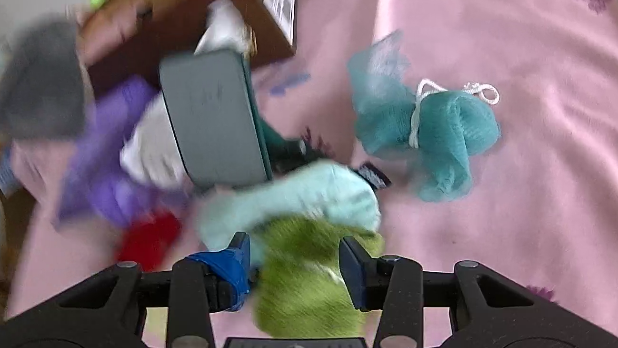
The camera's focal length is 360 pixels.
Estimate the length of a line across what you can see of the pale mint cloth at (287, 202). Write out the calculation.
Actual span ≈ 10.3 cm
Edge pixels: (195, 213), (374, 193)
Apparent span = √((374 − 195)² + (213 − 193)²) = 180 px
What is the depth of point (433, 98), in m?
0.18
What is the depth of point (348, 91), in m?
0.28
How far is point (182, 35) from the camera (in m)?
0.30
